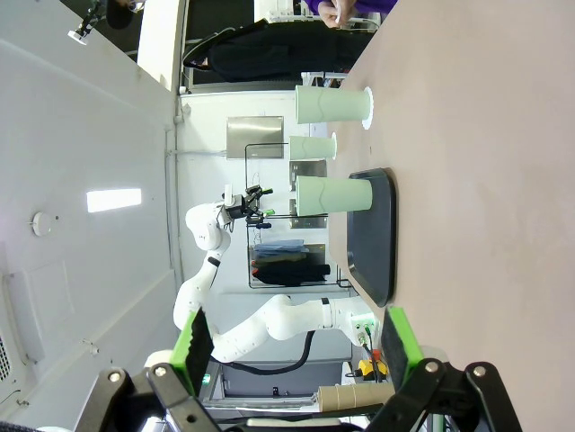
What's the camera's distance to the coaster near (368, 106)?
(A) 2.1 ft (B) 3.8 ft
A
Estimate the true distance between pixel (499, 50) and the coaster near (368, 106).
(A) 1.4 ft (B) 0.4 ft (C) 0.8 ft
A
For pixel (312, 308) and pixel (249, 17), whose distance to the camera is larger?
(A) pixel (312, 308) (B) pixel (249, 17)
B
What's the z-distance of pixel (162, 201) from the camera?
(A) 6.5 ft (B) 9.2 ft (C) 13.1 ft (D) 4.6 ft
C
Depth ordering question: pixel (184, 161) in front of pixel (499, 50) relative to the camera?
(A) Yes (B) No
B
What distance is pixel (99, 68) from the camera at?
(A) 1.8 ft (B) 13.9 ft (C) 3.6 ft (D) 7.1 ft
D
